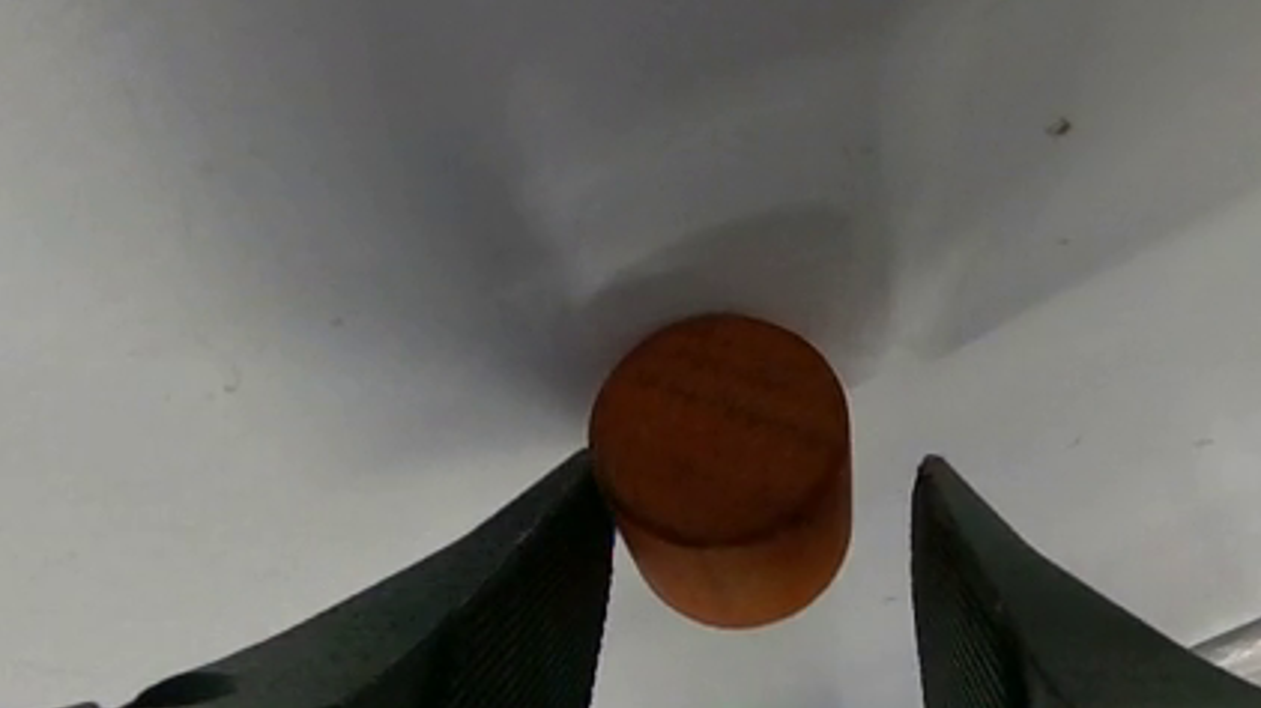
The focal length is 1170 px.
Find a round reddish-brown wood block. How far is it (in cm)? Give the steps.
Position in the image: (718, 431)
Edge pixels: (720, 315), (720, 625)
Size in pixels = 625 - 315 = 310 px
True size: about 3.9 cm
Depth = focal length * true size / size in pixels = 1170 * 3.9 / 310 = 14.7 cm
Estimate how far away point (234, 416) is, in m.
0.131
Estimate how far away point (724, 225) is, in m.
0.125
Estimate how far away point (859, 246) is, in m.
0.135
